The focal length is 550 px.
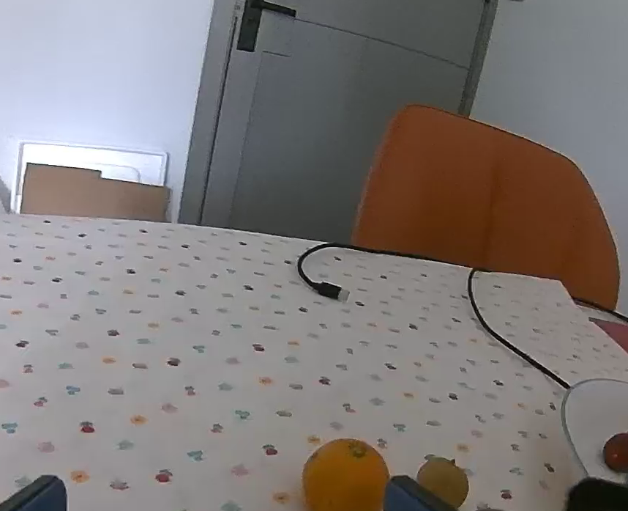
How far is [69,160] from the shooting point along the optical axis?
1543 mm

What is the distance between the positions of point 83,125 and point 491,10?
4.524ft

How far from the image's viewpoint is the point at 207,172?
1682 mm

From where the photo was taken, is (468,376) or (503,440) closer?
(503,440)

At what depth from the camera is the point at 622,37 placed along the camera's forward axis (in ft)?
3.73

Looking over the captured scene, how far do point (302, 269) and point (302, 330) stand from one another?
0.361ft

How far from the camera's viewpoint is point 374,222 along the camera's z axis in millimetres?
690

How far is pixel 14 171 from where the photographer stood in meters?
1.51

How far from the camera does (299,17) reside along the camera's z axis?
1566mm

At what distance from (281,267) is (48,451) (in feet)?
0.92

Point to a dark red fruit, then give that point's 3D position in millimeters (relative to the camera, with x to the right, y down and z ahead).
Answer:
(617, 450), at (206, 116, 304)

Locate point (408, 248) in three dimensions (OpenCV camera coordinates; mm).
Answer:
(124, -11, 717)

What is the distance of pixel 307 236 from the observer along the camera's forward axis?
1843mm

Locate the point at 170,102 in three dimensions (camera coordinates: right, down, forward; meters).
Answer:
(-0.420, -0.478, 1.585)

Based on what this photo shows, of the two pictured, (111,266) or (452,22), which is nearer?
(111,266)

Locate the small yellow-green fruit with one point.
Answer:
(444, 479)

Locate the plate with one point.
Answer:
(591, 402)

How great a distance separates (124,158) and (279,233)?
1.829 feet

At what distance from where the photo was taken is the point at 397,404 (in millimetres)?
319

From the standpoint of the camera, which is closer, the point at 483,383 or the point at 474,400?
the point at 474,400
